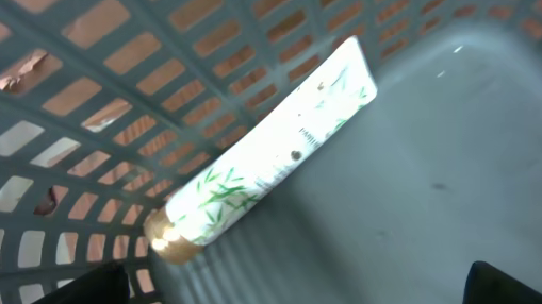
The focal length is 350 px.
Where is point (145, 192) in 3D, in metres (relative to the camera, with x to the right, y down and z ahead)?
(-0.095, 0.031, 0.268)

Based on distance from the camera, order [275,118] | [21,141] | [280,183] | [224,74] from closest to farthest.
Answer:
[21,141]
[224,74]
[275,118]
[280,183]

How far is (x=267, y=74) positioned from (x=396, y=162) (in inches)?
5.20

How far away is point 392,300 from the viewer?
254 millimetres

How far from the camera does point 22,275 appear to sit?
0.655 ft

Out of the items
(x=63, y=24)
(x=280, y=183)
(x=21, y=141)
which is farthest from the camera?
(x=280, y=183)

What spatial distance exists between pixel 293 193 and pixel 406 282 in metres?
0.11

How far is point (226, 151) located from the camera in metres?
0.26

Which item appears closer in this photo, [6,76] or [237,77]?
[6,76]

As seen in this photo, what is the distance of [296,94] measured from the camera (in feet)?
0.82

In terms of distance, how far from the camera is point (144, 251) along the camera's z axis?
292 mm

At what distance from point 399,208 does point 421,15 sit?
0.15m

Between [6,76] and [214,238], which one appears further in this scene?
[214,238]

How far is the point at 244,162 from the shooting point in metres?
0.26

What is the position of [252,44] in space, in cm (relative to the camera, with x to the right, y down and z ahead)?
(-1.0, -6.1, 19.8)

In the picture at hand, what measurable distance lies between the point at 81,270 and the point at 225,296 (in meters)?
0.11

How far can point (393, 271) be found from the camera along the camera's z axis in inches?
10.20

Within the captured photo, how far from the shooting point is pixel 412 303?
0.25m

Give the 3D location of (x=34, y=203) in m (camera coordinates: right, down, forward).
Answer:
(-0.135, 0.030, 0.204)

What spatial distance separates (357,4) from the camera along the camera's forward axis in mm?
214

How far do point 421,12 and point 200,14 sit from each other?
17.3cm

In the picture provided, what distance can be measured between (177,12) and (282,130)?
11.7cm
